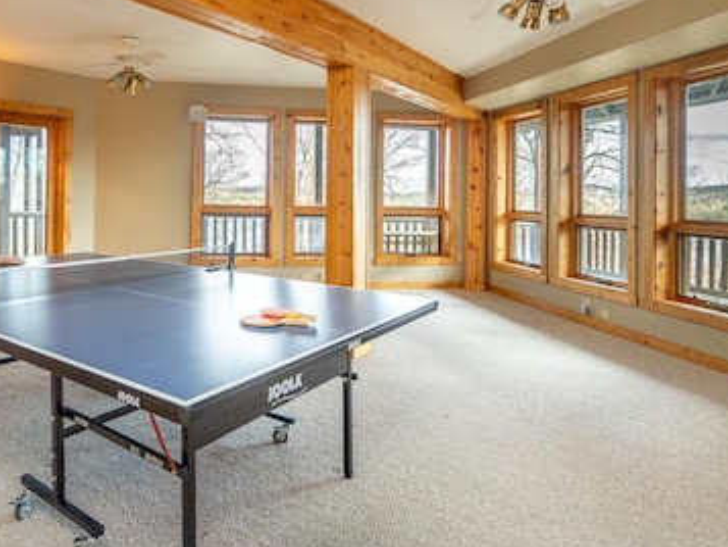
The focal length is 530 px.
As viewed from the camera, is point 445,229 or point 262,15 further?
point 445,229

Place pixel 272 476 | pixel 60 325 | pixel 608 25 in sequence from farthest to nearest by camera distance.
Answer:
1. pixel 608 25
2. pixel 272 476
3. pixel 60 325

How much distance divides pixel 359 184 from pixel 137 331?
2655mm

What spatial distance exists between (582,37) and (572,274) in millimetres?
2450

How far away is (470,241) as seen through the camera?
7221 mm

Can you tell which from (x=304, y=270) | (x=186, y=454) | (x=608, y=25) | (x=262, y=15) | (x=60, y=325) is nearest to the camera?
(x=186, y=454)

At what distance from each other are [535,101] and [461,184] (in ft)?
4.65

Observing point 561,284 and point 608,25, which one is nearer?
point 608,25

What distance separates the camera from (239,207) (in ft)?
21.7

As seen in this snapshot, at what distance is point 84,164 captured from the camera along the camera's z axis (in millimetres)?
5646

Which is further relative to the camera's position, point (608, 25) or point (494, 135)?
point (494, 135)

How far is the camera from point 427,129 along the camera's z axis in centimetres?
723

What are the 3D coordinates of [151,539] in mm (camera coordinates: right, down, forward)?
(-761, 940, 1882)

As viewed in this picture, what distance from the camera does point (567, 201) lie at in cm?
598

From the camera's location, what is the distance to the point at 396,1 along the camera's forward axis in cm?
369

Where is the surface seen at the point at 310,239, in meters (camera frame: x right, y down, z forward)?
(-0.73, -0.46, 7.00)

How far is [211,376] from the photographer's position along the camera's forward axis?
1.39 m

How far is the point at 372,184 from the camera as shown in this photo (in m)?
6.97

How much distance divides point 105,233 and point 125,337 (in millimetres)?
4938

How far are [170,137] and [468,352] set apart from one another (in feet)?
13.9

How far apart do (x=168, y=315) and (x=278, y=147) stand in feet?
15.9

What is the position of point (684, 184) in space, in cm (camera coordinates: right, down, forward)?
(256, -76, 487)

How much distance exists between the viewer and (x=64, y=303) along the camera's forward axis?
7.14 feet
